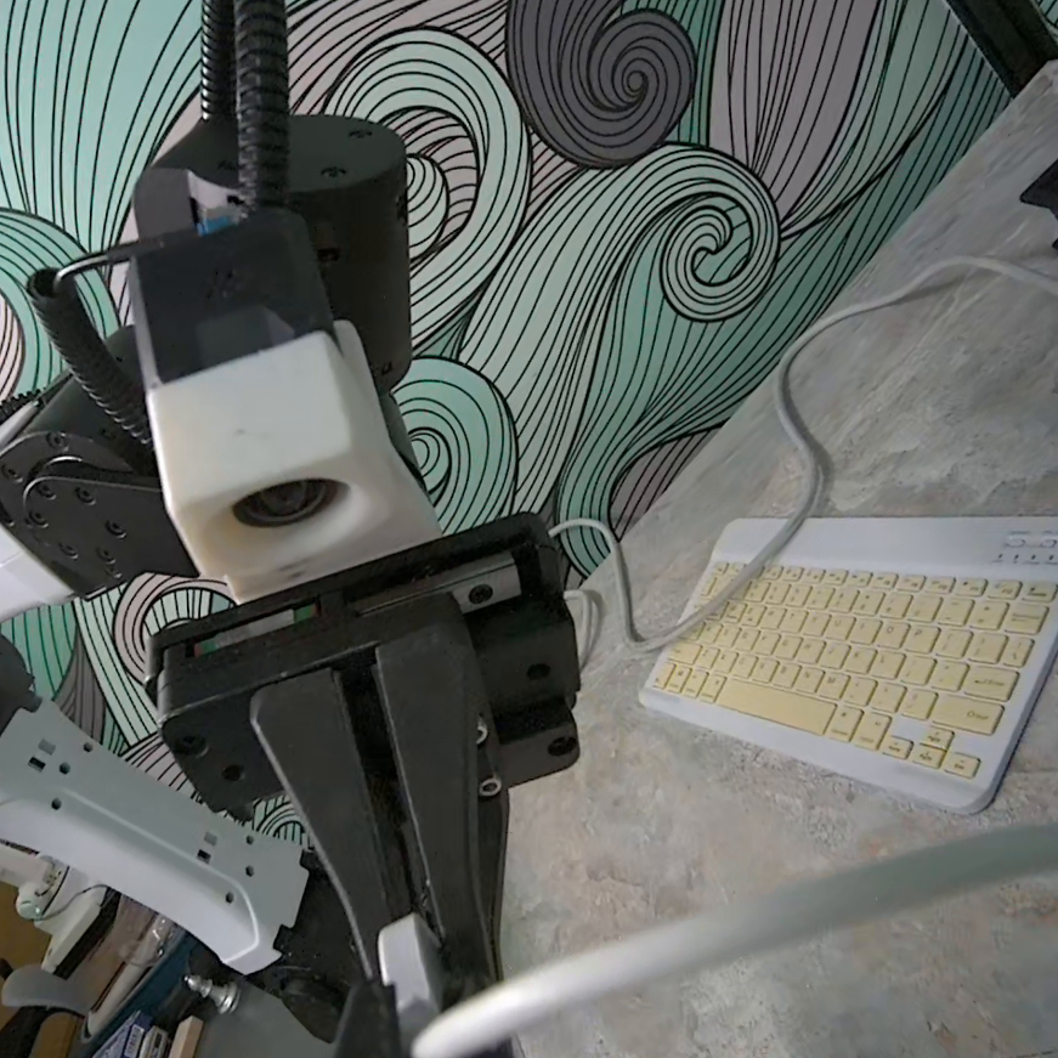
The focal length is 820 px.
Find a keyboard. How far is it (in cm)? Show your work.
Position in the image: (870, 662)
Edge pixels: (818, 767), (904, 519)
Span in the image = sqrt((904 - 818)**2 + (767 - 519)**2) = 262 px
Real span ~ 14.7 cm
Distance = focal length * real span / span in the image = 820 * 14.7 / 262 = 46.0 cm
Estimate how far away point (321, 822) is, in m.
0.163
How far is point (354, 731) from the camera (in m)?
0.173
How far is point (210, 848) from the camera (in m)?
0.488
